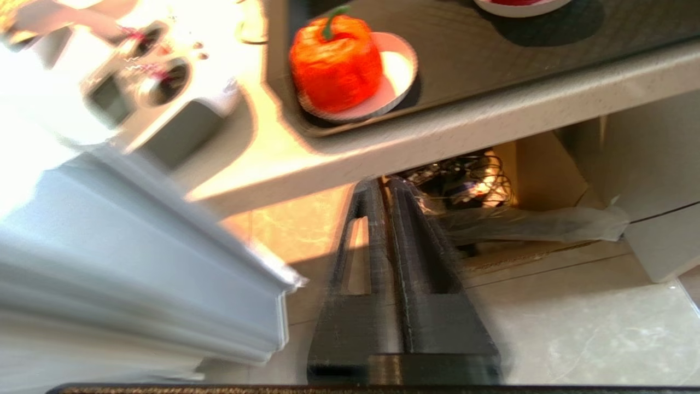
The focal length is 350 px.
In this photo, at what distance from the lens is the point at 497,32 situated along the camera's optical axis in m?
0.315

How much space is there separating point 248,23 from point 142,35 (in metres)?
0.133

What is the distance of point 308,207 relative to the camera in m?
1.299

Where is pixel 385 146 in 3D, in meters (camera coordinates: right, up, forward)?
(0.031, 0.042, 0.302)

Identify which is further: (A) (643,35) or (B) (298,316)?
(B) (298,316)

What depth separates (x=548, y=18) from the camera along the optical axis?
0.305 metres

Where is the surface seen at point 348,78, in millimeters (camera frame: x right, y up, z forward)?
(-1, 94, 280)

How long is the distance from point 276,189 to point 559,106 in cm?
25.5

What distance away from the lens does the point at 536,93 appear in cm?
28.1

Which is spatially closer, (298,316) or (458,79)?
(458,79)

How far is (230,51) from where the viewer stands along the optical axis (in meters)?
0.432

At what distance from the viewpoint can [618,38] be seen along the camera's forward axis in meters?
0.278

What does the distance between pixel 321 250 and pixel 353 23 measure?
97.6 centimetres

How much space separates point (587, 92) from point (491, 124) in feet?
0.245

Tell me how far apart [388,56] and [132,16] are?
0.440 metres

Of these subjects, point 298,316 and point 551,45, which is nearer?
point 551,45

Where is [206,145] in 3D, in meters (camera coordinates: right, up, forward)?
(-0.147, 0.052, 0.361)

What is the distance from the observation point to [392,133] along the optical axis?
0.301m

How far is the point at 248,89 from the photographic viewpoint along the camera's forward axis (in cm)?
38.9

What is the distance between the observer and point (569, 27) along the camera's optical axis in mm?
295

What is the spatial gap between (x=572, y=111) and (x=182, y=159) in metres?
0.353
